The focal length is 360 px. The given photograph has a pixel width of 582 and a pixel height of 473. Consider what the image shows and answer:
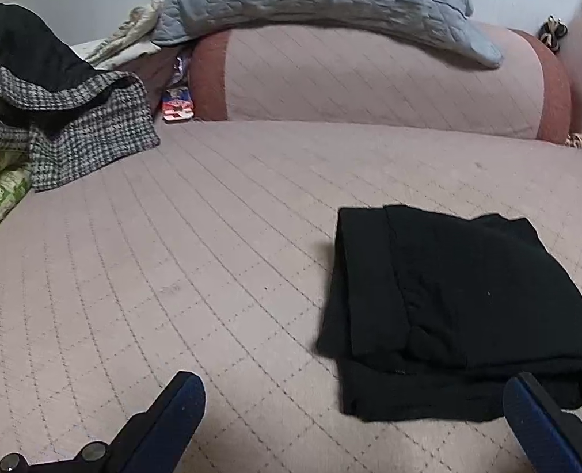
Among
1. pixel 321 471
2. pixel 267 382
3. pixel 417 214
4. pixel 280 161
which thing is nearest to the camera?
pixel 321 471

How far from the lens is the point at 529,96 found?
54.3cm

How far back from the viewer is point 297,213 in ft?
1.254

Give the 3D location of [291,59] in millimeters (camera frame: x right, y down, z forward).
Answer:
(-12, -330, 604)

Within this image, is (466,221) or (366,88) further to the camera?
(366,88)

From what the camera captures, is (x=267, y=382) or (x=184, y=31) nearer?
(x=267, y=382)

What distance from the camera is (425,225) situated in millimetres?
270

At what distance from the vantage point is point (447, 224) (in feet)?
0.890

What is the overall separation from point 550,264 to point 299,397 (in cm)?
22.0

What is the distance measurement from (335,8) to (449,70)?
240mm

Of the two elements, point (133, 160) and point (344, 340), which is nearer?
point (344, 340)

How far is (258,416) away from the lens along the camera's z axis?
20.2 cm

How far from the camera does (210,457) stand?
17.9 centimetres

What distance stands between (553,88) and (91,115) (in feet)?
2.926

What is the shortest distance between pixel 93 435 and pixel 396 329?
0.727 ft

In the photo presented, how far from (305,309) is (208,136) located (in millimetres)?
415

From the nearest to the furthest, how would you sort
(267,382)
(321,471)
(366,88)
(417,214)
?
(321,471)
(267,382)
(417,214)
(366,88)

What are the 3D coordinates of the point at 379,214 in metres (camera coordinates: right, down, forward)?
(0.070, -0.018, 0.277)

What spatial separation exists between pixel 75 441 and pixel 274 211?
295mm

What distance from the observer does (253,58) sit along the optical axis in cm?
61.5

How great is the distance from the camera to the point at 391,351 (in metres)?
0.201

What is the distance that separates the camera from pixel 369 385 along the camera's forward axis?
193 mm

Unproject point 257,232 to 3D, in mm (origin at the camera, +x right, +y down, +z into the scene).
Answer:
(-34, -4, 358)
